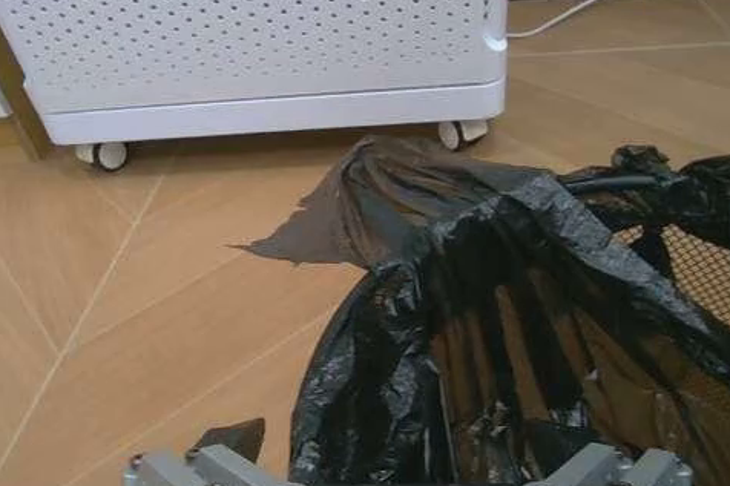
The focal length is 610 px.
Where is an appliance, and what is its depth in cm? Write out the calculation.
Location: (241, 8)
Endpoints: (3, 32), (505, 32)
Apparent span = 505 − 3 = 502 px
Physical span ≈ 55.3 cm
Distance from the camera = focal length × physical span / apparent span = 610 × 55.3 / 502 = 67.2 cm
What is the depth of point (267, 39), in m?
0.650
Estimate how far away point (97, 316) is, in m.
0.592
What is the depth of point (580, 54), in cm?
88.6
